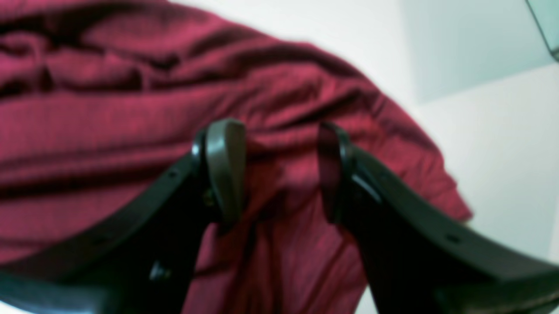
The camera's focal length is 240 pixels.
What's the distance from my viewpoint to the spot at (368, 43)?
175 mm.
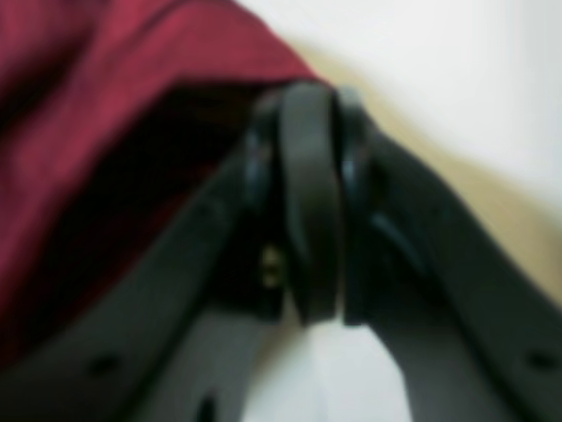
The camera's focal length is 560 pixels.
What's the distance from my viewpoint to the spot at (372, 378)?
149 mm.
